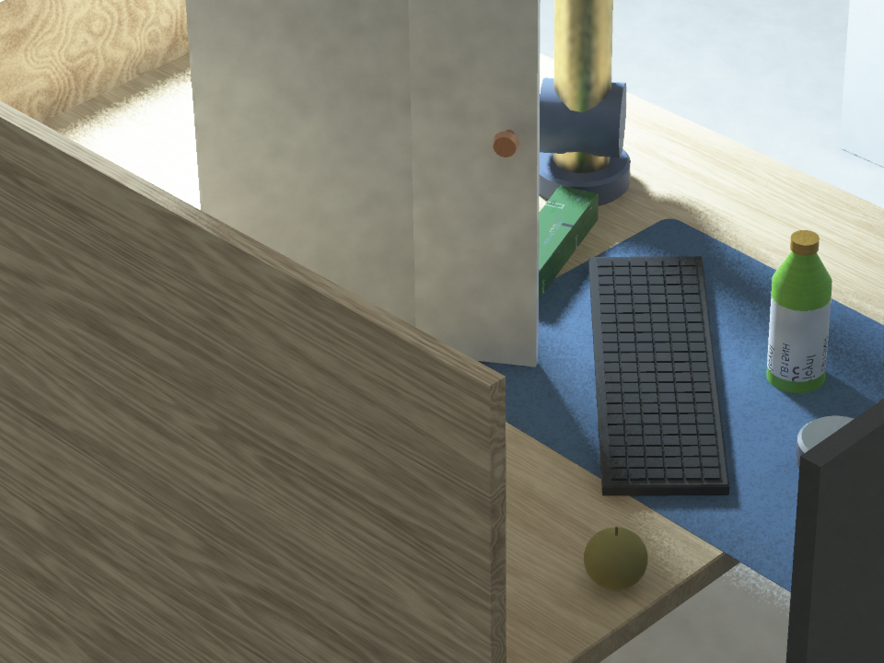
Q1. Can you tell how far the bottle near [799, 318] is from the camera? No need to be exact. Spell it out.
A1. Three hundred seven centimetres

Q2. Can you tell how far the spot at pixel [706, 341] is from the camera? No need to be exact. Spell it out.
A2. Three hundred eighteen centimetres

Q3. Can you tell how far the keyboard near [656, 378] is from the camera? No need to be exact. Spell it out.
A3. Three hundred thirteen centimetres

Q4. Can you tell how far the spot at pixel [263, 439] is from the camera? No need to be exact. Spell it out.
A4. Two hundred seventy-six centimetres

